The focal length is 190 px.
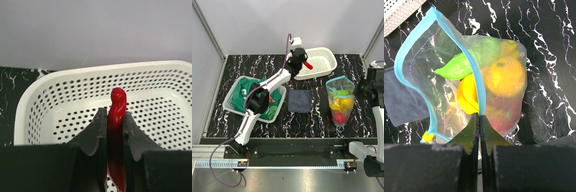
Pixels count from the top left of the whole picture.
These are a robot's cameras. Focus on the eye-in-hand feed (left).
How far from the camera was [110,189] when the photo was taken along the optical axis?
30.6cm

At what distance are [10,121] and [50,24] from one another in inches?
7.14

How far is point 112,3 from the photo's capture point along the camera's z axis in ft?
0.914

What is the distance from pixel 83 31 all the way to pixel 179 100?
0.251 m

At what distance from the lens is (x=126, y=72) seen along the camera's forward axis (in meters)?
0.340

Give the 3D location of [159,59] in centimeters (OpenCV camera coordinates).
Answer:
(13.4, -7.8, 38.6)

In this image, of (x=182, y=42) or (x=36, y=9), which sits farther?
(x=182, y=42)

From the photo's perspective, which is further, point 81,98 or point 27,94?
point 81,98

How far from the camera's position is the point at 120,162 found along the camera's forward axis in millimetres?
120

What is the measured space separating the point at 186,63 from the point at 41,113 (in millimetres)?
285

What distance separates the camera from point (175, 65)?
354mm

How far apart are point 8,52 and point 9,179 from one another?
0.384 meters

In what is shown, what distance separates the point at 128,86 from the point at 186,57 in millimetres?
141

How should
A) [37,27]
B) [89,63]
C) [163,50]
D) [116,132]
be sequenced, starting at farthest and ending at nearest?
[89,63], [163,50], [37,27], [116,132]

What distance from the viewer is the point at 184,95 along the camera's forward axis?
1.303 ft

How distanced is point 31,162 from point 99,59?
36.6cm

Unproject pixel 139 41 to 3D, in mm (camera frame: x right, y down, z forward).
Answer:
(80, -101, 343)

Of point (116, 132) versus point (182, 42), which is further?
point (182, 42)

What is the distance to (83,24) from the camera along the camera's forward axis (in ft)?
1.035

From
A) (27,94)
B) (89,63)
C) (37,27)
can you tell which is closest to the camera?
(27,94)

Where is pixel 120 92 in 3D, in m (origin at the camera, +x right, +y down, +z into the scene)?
(0.017, -0.002, 0.131)

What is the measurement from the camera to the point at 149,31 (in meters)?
0.323

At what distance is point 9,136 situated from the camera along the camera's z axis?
338 millimetres
